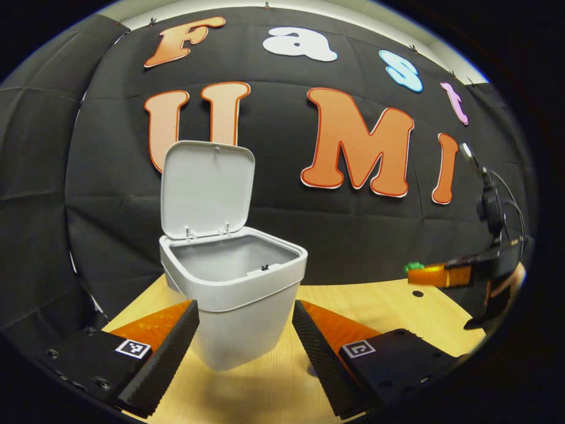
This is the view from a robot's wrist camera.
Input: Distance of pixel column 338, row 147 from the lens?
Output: 0.479 m
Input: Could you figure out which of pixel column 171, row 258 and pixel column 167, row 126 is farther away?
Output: pixel column 167, row 126
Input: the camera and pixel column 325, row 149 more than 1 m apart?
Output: no
